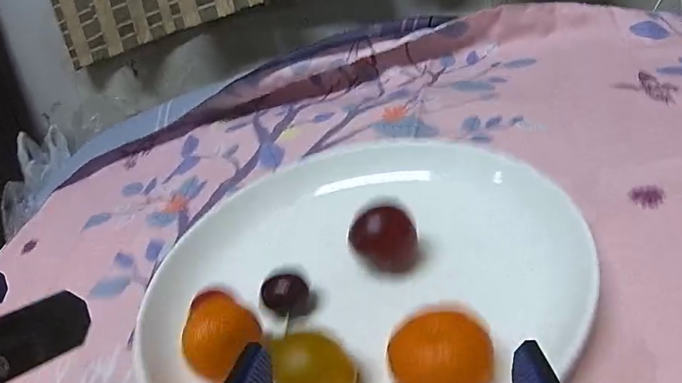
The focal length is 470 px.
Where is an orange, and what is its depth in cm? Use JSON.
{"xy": [438, 356], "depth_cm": 17.7}
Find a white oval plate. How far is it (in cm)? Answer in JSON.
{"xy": [506, 244], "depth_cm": 26.6}
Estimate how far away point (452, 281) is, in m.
0.26
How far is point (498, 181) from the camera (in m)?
0.29
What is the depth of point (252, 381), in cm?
10.1
